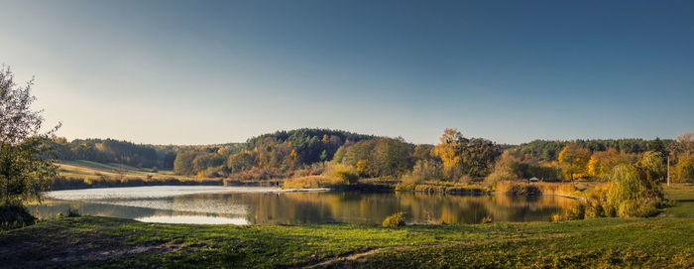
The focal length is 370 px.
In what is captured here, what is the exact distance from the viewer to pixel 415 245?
12.1 metres

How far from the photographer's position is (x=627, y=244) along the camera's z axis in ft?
36.0

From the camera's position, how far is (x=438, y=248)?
11297 millimetres

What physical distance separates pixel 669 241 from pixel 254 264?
12188 millimetres

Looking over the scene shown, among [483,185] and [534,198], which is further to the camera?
[483,185]

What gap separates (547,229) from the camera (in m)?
15.9

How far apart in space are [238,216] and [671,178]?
6987cm

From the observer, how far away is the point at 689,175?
5838 cm

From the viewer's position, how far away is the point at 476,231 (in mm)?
16078

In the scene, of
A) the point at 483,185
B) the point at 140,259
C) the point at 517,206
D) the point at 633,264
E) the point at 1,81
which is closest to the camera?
the point at 633,264

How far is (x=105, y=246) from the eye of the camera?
12219mm

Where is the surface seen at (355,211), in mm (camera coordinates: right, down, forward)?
(759, 6962, 33688)

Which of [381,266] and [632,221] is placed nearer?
[381,266]

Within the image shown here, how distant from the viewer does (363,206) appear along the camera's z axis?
125ft

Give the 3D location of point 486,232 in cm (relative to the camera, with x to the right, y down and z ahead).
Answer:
(579, 408, 1556)

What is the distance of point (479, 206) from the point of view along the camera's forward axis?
129 ft

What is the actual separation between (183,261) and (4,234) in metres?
7.71

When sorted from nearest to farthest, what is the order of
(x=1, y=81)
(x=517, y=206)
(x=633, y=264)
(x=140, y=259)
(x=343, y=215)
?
(x=633, y=264)
(x=140, y=259)
(x=1, y=81)
(x=343, y=215)
(x=517, y=206)

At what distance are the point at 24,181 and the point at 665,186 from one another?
70.3 m

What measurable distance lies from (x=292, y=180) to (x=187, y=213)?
1685 inches

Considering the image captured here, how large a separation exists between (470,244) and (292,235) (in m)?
6.77

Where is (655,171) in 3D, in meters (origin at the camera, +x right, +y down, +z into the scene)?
(25.12, 2.98, 30.44)

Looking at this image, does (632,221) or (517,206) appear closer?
(632,221)
